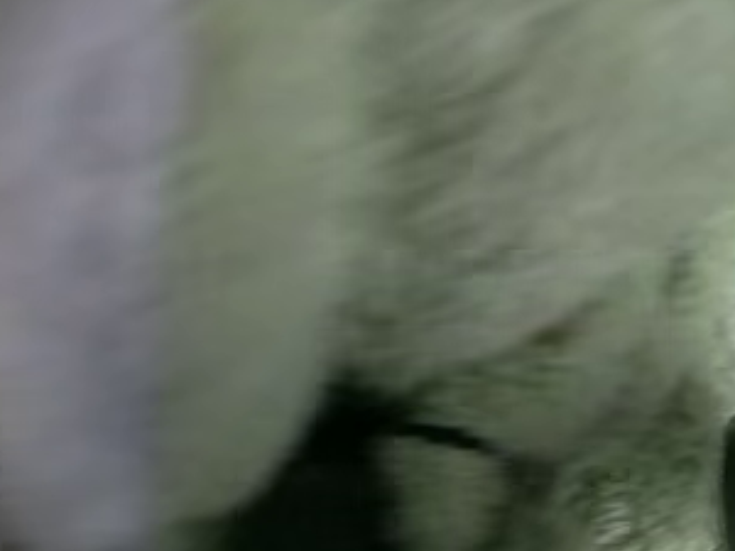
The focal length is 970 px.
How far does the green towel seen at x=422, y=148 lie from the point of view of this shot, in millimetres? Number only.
62
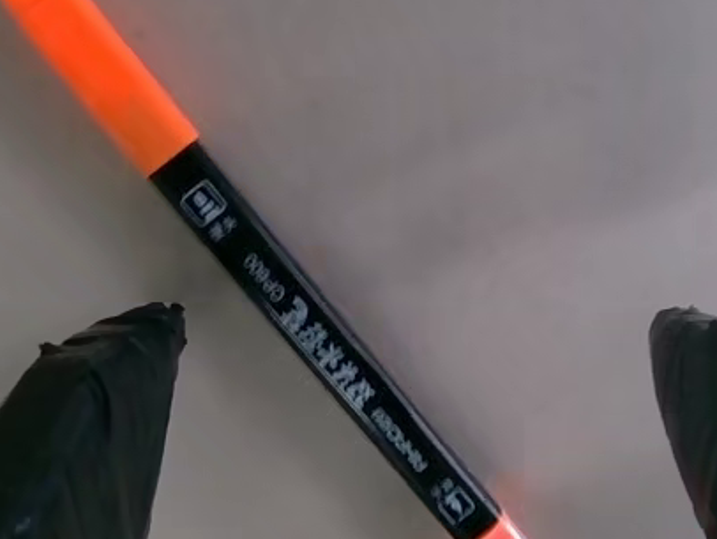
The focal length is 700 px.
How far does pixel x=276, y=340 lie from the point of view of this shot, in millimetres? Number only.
116
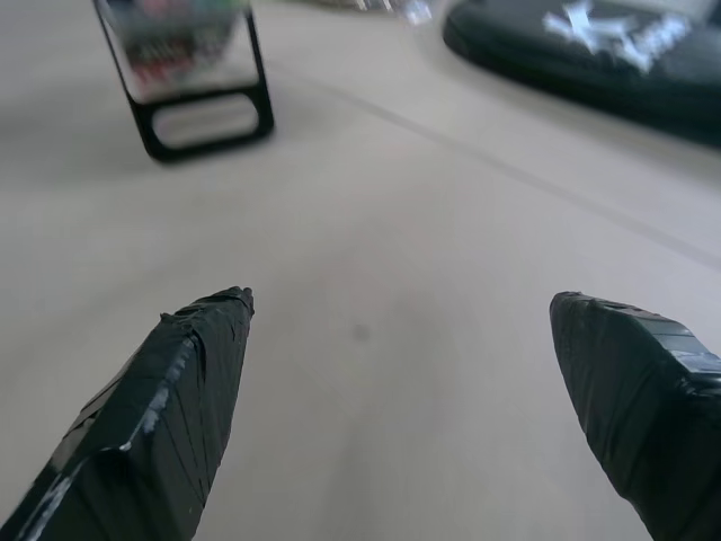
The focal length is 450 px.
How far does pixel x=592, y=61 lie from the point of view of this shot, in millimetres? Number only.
303
